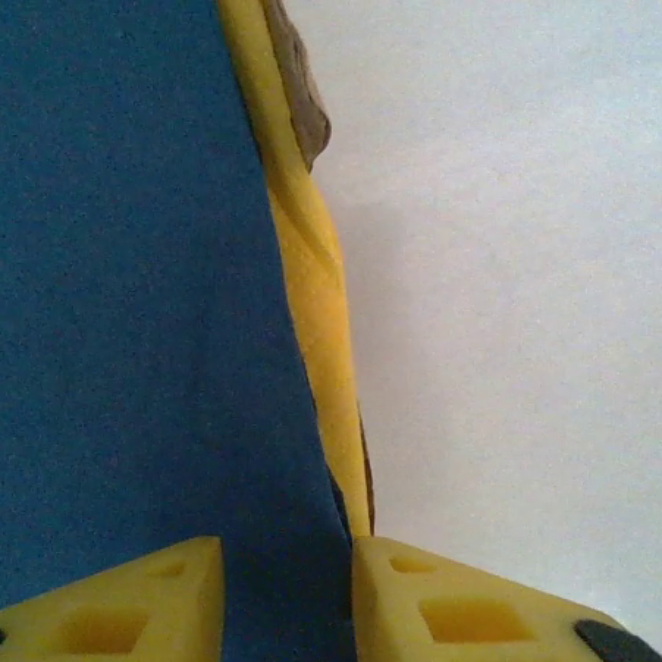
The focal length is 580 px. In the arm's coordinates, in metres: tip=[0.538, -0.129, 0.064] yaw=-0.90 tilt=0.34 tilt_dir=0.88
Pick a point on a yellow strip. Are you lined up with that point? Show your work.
Yellow strip: at (310, 248)
Spot straight below the gripper: (291, 534)
Error right in the image ≈ 0.005 m
Error up in the image ≈ 0.051 m
Image right, in the arm's axes = (cos(yaw), sin(yaw)) = (cos(-0.90), sin(-0.90)) = (0.622, -0.783)
Image up, in the arm's axes = (-sin(yaw), cos(yaw)) = (0.783, 0.622)
Move = error right * image right + error up * image up = 0.005 * (0.622, -0.783) + 0.051 * (0.783, 0.622) = (0.043, 0.028) m
New position = tip + move = (0.538, -0.129) + (0.043, 0.028) = (0.581, -0.101) m
Distance to move = sqrt(0.043^2 + 0.028^2) = 0.051 m
Lined up (within 0.02 m)? 0.051 >= 0.02, so no
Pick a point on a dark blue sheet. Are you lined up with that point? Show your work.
Dark blue sheet: at (59, 389)
Spot straight below the gripper: (291, 534)
Error right in the image ≈ -0.052 m
Error up in the image ≈ 0.023 m
Image right, in the arm's axes = (cos(yaw), sin(yaw)) = (cos(-0.90), sin(-0.90)) = (0.622, -0.783)
Image up, in the arm's axes = (-sin(yaw), cos(yaw)) = (0.783, 0.622)
Move = error right * image right + error up * image up = -0.052 * (0.622, -0.783) + 0.023 * (0.783, 0.622) = (-0.014, 0.055) m
New position = tip + move = (0.538, -0.129) + (-0.014, 0.055) = (0.524, -0.074) m
Distance to move = sqrt((-0.014)^2 + 0.055^2) = 0.057 m
Lined up (within 0.02 m)? 0.057 >= 0.02, so no
